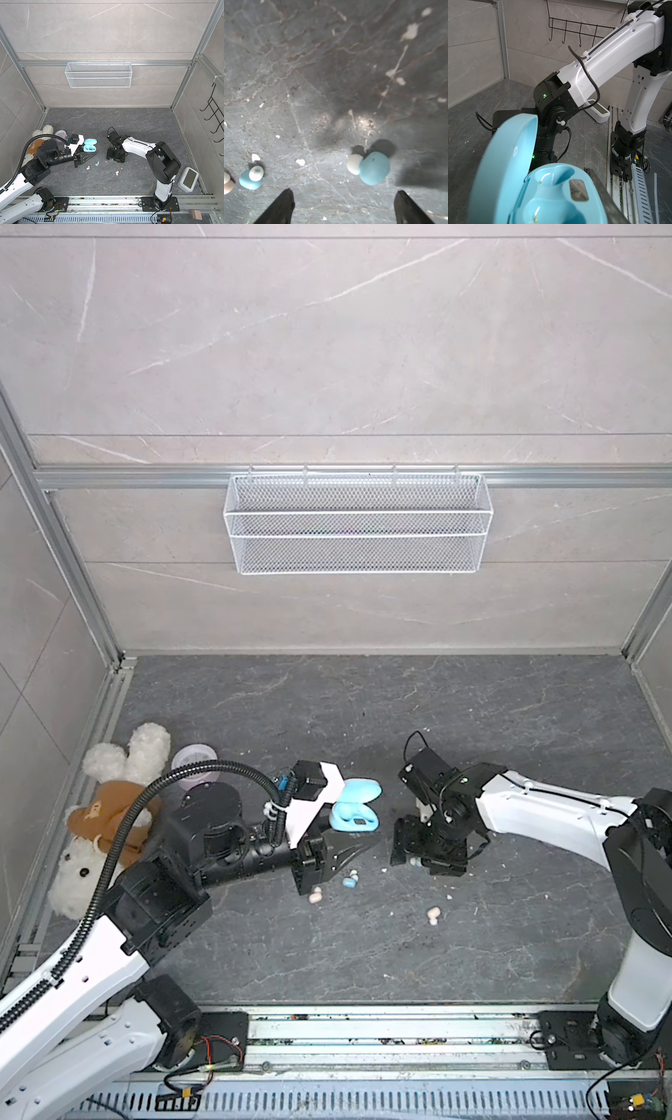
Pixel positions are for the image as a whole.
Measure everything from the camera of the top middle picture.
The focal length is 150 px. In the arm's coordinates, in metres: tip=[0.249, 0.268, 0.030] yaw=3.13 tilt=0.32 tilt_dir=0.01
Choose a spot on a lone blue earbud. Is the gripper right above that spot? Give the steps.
Lone blue earbud: at (374, 169)
Going straight down, the gripper lands at: (351, 172)
Offset right in the image ≈ 0.017 m
Offset up in the image ≈ 0.018 m
Image right, in the arm's axes = (cos(yaw), sin(yaw)) = (cos(3.13), sin(3.13)) = (-1.000, 0.012)
Image up, in the arm's axes = (-sin(yaw), cos(yaw)) = (-0.012, -1.000)
Move = offset right × image right + offset up × image up = 0.017 × (-1.000, 0.012) + 0.018 × (-0.012, -1.000) = (-0.017, -0.018) m
New position = tip + move = (0.249, 0.268) + (-0.017, -0.018) = (0.232, 0.250) m
Distance to move = √((-0.017)² + (-0.018)²) = 0.025 m
Lined up (within 0.02 m)? 0.025 ≥ 0.02, so no
